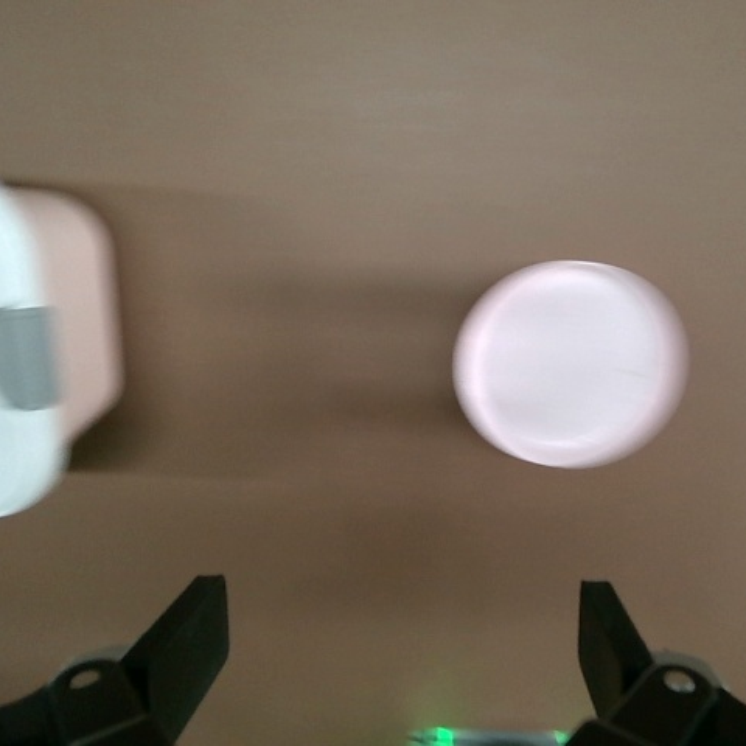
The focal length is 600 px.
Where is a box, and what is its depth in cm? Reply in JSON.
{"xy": [3, 390], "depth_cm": 38.2}
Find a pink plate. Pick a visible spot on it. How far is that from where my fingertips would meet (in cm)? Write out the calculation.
Where the fingertips would meet: pixel (410, 594), depth ≈ 16.4 cm
Pink plate: pixel (571, 362), depth ≈ 53.8 cm
Ahead = object depth − fingertip depth = 53.8 − 16.4 = 37.4 cm
Right of the fingertips ≈ 11.9 cm
Down from the fingertips ≈ -7.1 cm
Straight-line distance = √(ahead² + right² + down²) = √(37.4² + 11.9² + (-7.1)²) = 39.9 cm
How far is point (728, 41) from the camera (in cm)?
46.9
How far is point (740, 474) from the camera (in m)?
0.576
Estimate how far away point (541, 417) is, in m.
0.552
